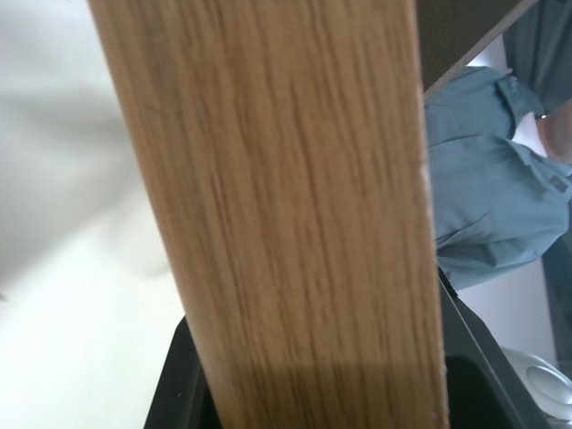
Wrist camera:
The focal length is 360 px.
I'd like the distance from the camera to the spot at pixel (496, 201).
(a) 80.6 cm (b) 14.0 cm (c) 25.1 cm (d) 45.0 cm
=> (a)
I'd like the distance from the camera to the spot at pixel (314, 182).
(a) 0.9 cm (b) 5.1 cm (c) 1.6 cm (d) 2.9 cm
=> (b)
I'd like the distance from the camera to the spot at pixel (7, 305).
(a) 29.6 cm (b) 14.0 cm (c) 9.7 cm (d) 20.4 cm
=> (d)
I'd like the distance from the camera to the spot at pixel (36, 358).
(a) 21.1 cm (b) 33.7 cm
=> (a)
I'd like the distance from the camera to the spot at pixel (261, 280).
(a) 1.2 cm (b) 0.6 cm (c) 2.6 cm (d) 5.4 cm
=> (d)
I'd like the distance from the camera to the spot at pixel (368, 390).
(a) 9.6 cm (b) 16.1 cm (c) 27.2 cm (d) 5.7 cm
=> (d)
